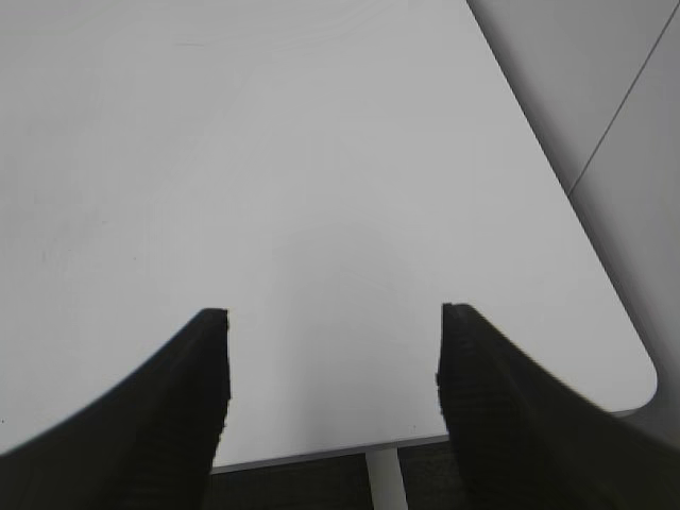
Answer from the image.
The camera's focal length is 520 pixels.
1. How far into the scene is the point at column 534, row 180, counting from the camera? Give it in mm.
465 millimeters
2. distance from camera to the point at column 377, row 265? Give it in mm.
407 millimeters
3. For the point at column 418, row 228 and the point at column 74, row 482, which is farther from the camera?
the point at column 418, row 228
4. the depth at the point at column 461, row 344? Give it in mm.
101 millimeters
